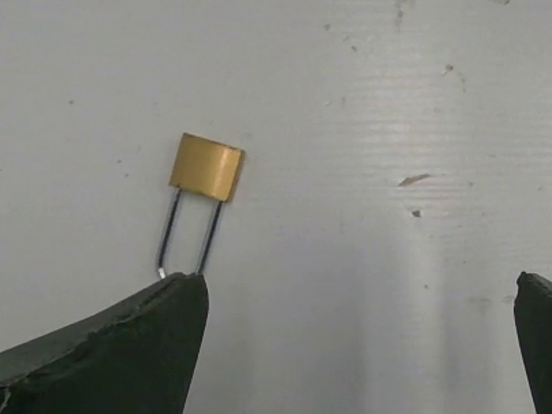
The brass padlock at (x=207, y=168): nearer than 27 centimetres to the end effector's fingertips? Yes.
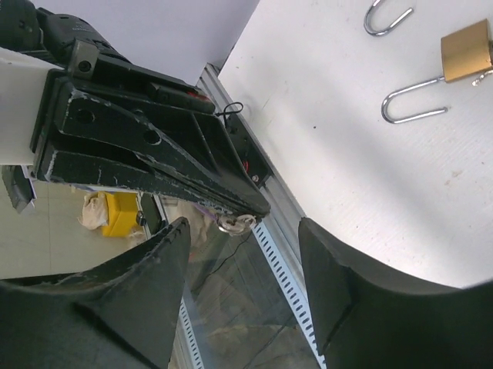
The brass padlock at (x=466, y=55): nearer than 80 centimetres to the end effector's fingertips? Yes.
